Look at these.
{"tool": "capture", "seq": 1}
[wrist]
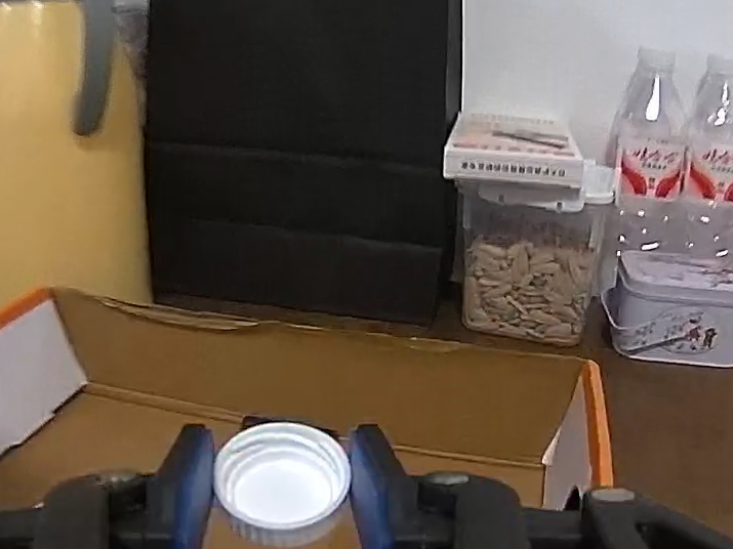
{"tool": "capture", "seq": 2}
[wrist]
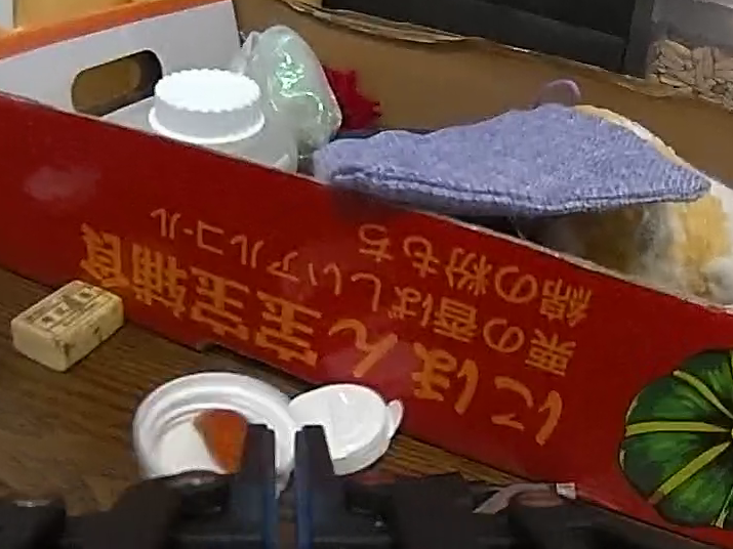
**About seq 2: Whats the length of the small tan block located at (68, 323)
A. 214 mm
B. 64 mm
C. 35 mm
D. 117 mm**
C

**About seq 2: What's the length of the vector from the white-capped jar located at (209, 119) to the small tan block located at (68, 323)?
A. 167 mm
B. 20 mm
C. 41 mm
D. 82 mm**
D

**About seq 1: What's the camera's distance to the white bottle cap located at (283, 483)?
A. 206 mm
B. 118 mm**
B

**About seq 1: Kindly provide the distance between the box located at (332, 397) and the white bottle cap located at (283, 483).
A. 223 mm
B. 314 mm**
B

